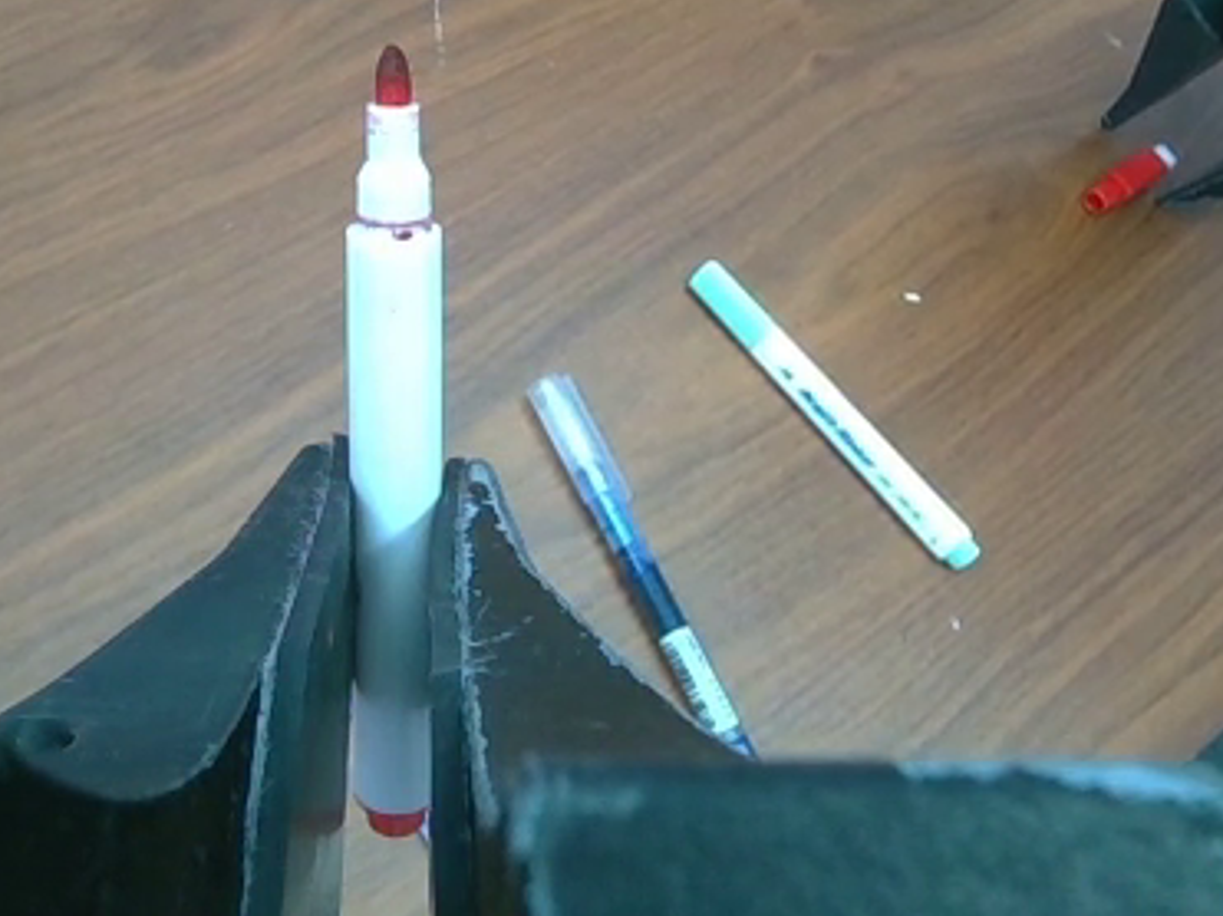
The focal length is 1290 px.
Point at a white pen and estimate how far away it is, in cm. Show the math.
Location: (921, 509)
Edges: (698, 270), (970, 561)
Size in pixels = sqrt((970 - 698)^2 + (561 - 270)^2) = 398 px
Physical size: about 12.3 cm
Depth = focal length * physical size / size in pixels = 1290 * 12.3 / 398 = 39.9 cm
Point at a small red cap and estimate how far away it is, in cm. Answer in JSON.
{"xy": [1132, 176], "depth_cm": 46.8}
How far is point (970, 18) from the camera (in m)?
0.504
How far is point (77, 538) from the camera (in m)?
0.358
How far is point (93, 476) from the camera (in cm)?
36.7
